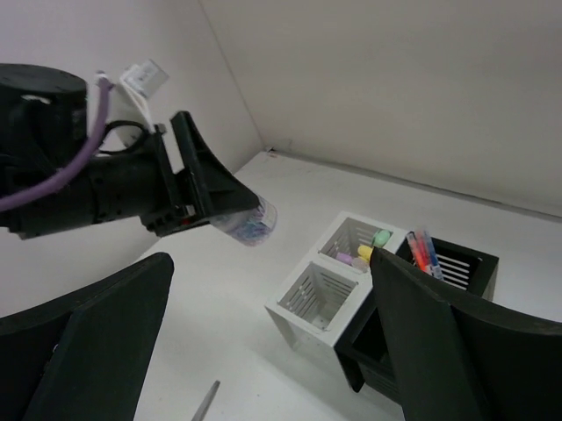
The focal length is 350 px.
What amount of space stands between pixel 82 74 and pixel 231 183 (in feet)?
1.73

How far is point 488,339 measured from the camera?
6.4cm

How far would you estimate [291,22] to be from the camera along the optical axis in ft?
2.16

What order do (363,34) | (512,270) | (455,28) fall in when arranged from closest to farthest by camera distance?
1. (455,28)
2. (512,270)
3. (363,34)

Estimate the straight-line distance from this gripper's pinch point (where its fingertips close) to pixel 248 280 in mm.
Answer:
518

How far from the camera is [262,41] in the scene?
2.445 feet

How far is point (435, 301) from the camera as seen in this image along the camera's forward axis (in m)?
0.09

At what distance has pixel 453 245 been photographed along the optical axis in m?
0.42

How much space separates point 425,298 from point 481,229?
1.864 feet

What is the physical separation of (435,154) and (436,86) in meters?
0.14

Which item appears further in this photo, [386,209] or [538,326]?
[386,209]

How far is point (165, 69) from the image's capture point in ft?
2.55

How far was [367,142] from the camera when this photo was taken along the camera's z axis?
29.07 inches

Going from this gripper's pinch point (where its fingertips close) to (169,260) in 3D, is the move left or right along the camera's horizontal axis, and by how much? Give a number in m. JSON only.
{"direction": "left", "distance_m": 0.043}

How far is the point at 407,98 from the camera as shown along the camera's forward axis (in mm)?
604

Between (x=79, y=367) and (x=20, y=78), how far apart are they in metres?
0.21

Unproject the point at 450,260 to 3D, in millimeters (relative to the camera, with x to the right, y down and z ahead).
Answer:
(208, 59, 428)

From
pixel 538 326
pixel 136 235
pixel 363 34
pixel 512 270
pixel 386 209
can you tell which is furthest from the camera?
pixel 136 235

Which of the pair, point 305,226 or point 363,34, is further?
point 305,226

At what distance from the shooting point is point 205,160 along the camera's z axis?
32.3cm

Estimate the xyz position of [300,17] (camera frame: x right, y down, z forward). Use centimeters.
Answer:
(3.3, -36.3, 63.8)

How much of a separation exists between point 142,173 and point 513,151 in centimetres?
54.5

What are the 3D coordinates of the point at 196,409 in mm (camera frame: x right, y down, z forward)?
(-127, 288, 504)

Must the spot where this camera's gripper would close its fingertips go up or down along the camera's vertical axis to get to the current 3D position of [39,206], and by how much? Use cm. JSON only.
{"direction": "up", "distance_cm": 2.4}

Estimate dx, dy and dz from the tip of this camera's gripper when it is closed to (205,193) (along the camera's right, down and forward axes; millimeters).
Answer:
(-62, -36, 149)

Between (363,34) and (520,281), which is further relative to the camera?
(363,34)

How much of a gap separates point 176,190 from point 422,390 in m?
0.25
